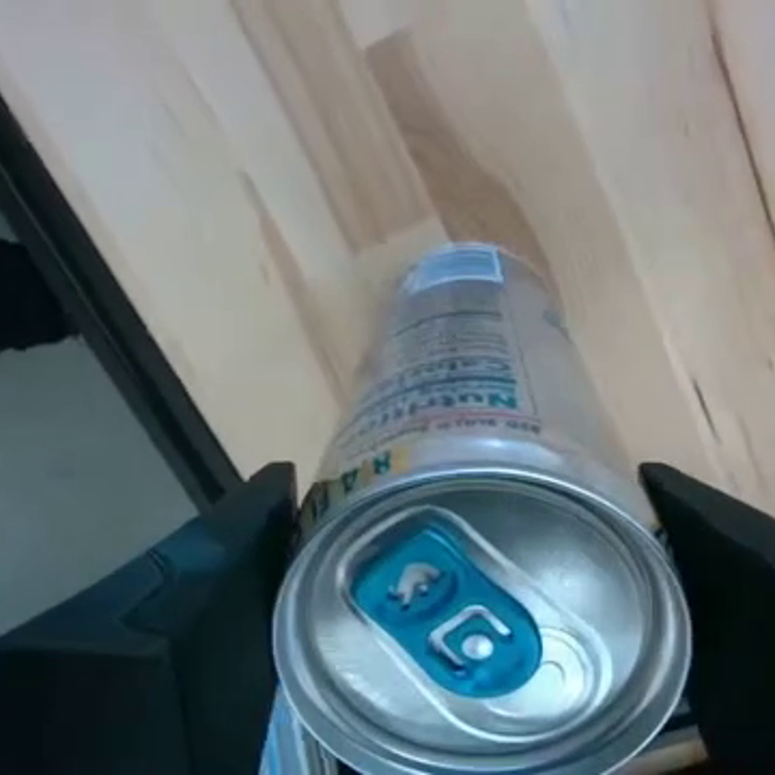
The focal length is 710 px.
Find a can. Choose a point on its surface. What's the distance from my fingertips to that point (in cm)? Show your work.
Where the fingertips would meet: at (485, 507), depth ≈ 10.9 cm
Can: at (481, 616), depth ≈ 8.4 cm
Forward = object depth - fingertip depth = 8.4 - 10.9 = -2.5 cm
Right of the fingertips ≈ -0.3 cm
Down from the fingertips ≈ 0.9 cm
Total distance = √(forward² + right² + down²) = √((-2.5)² + (-0.3)² + 0.9²) = 2.7 cm
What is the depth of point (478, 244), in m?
0.21
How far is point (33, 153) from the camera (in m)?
0.21
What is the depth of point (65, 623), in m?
0.06
